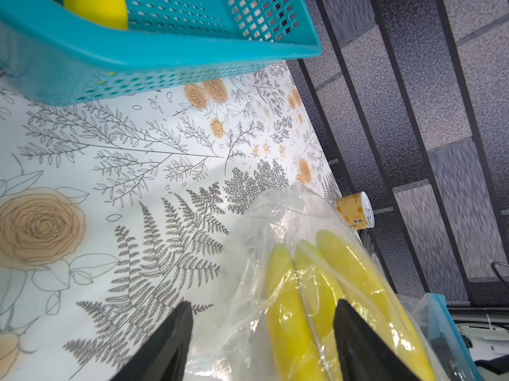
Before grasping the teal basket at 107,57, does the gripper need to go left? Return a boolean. True
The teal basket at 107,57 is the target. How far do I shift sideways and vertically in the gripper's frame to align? Left 1.9 in / up 3.6 in.
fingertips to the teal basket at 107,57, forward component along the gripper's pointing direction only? 0.6 in.
